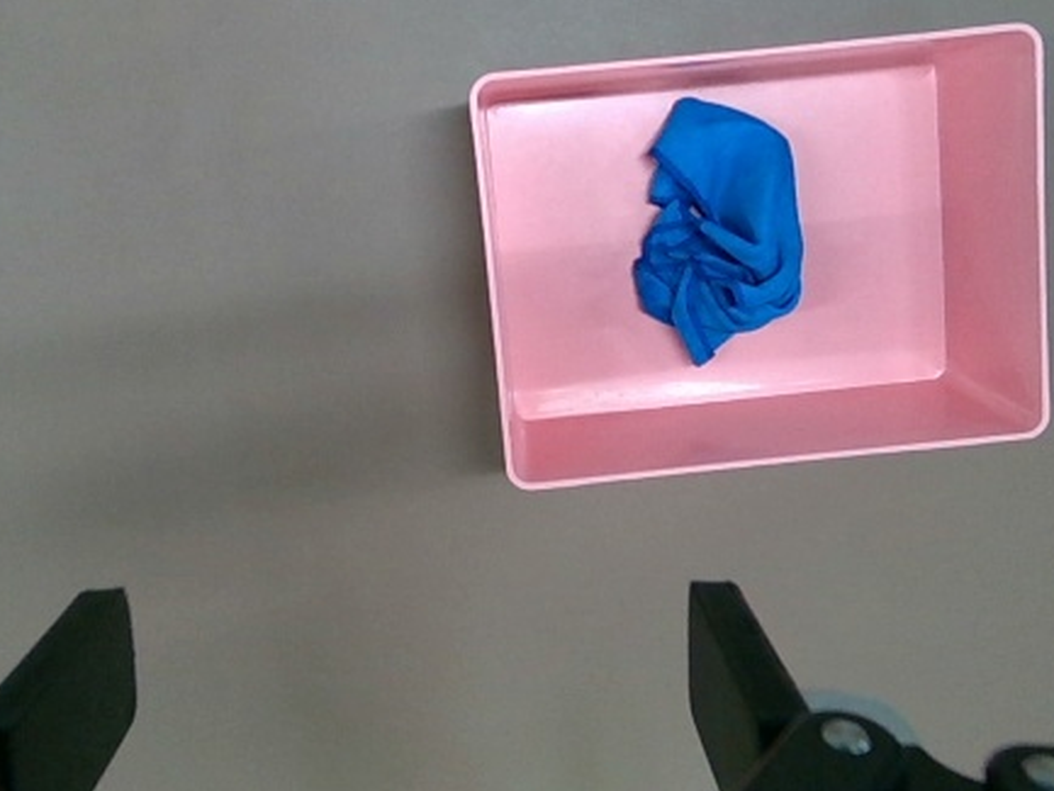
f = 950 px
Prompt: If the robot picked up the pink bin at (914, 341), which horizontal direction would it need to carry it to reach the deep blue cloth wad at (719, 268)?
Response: left

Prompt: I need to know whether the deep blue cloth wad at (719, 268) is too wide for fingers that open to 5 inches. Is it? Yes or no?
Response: no

